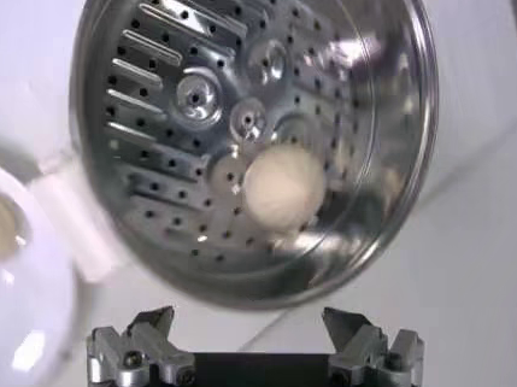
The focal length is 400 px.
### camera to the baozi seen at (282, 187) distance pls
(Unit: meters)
Approximately 0.329 meters.

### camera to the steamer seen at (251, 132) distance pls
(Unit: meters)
Approximately 0.353 meters.

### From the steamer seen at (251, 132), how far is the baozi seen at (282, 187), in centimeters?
Approximately 6.2 centimeters.

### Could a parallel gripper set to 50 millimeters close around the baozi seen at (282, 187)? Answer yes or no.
No.

